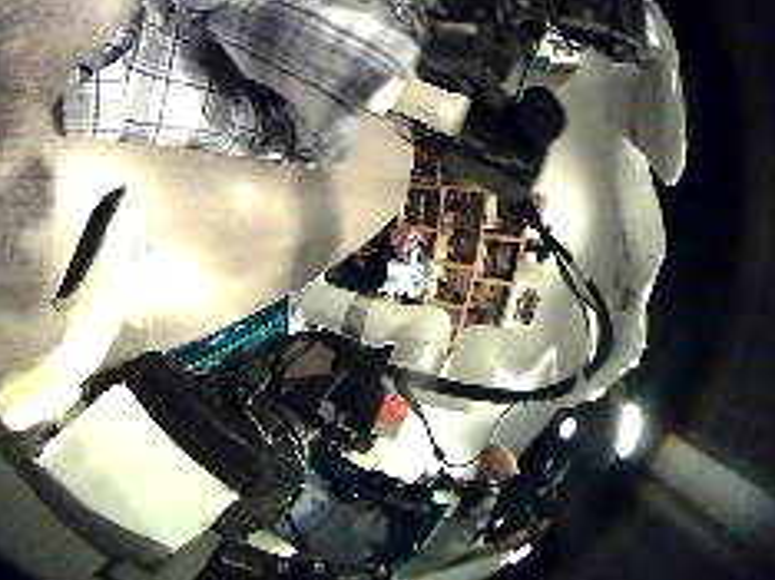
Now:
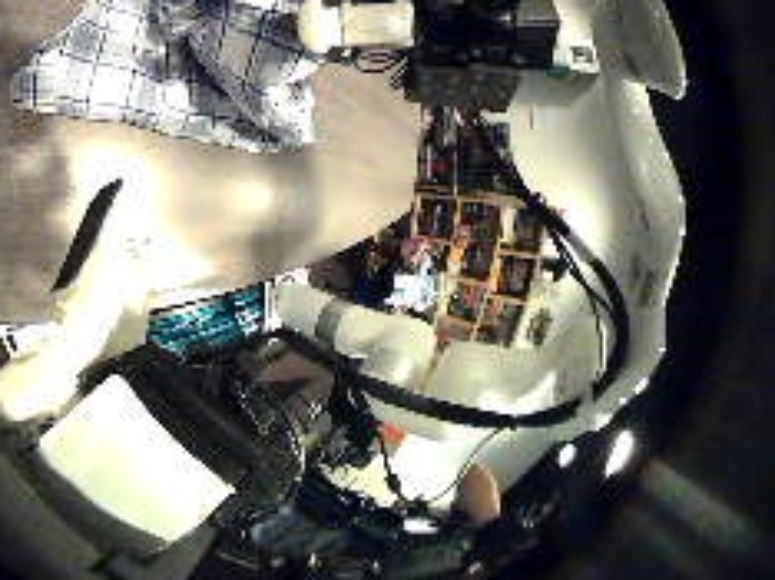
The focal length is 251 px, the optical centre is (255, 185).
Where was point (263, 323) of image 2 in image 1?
[287, 324]
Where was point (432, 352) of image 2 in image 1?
[450, 338]
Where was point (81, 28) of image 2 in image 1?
[152, 37]
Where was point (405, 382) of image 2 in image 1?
[435, 364]
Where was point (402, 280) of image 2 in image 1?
[395, 268]
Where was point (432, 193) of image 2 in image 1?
[416, 183]
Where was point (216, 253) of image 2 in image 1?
[266, 267]
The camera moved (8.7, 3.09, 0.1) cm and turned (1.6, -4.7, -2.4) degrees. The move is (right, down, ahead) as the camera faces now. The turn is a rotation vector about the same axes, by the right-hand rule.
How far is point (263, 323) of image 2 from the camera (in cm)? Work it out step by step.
Same point in image 1: (287, 324)
Lens distortion: too large to triangulate
Depth by eye ≈ 50.0 cm
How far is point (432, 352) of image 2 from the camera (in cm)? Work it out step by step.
Same point in image 1: (450, 338)
Lens distortion: too large to triangulate
Depth by eye ≈ 28.1 cm
